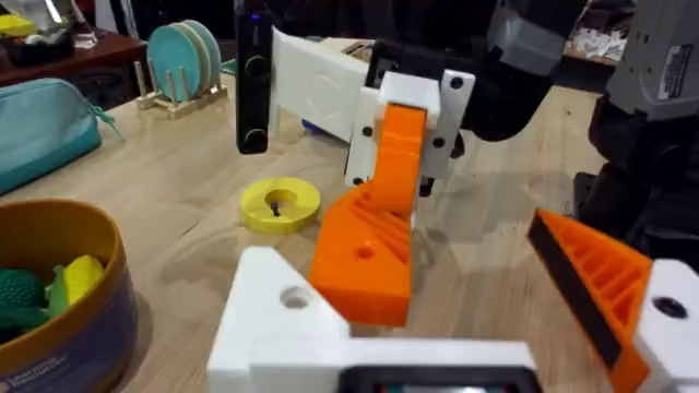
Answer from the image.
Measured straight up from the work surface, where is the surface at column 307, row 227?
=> 0.0 cm
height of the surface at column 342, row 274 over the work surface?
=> 17.0 cm
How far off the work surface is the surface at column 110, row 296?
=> 8.2 cm
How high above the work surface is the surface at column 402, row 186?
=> 18.4 cm
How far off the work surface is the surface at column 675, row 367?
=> 17.8 cm
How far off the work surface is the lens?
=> 28.2 cm
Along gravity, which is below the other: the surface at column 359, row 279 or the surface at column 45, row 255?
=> the surface at column 45, row 255
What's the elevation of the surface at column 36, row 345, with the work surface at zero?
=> 9.2 cm
